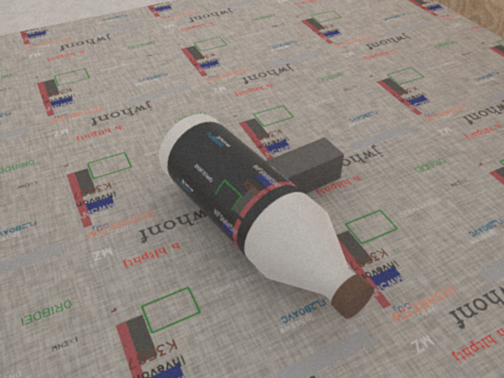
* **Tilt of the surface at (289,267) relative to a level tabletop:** 71 deg
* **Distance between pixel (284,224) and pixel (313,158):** 12.1 centimetres
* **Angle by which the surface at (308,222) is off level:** 27 deg
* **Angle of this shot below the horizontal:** 44 deg
